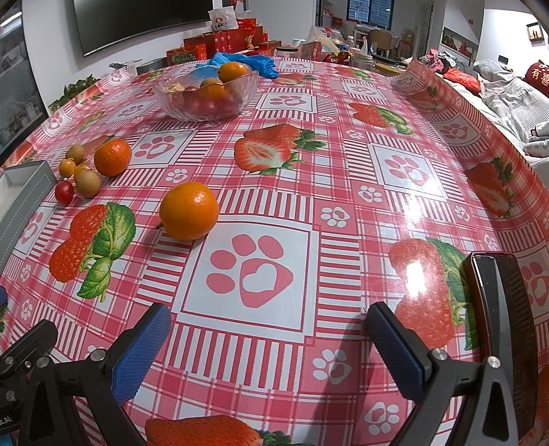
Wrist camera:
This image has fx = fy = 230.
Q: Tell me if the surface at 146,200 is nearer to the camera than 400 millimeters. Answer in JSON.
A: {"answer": true}
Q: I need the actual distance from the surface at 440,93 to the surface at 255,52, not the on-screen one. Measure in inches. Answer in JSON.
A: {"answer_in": 98.4}
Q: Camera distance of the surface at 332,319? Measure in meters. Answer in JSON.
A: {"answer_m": 0.110}
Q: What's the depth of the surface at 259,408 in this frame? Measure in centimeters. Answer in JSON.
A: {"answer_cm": 8.1}
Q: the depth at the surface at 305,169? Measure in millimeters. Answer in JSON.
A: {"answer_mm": 185}
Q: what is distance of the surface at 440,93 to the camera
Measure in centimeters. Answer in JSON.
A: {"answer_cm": 29.5}
